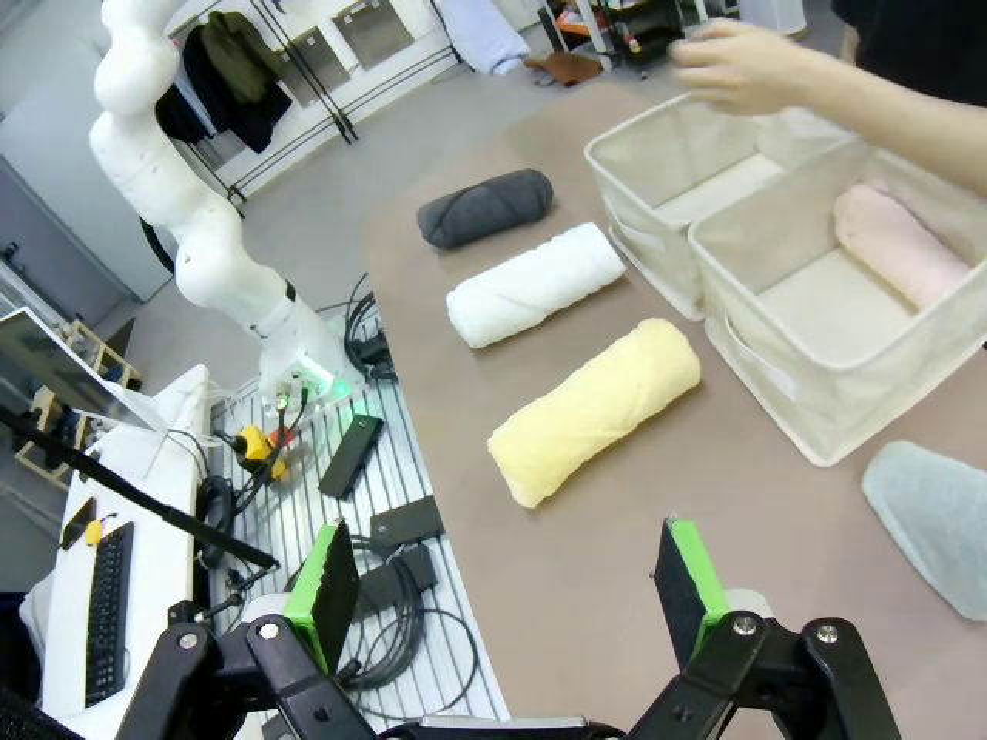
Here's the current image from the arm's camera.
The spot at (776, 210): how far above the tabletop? about 10.7cm
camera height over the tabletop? about 49.5cm
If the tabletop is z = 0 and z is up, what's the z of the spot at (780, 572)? about 0.0cm
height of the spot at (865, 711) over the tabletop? about 39.4cm
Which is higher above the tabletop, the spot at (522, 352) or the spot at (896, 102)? the spot at (896, 102)
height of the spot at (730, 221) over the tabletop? about 12.5cm
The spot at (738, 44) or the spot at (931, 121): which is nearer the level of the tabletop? the spot at (931, 121)
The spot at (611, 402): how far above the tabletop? about 6.3cm
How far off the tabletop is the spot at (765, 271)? about 3.2cm
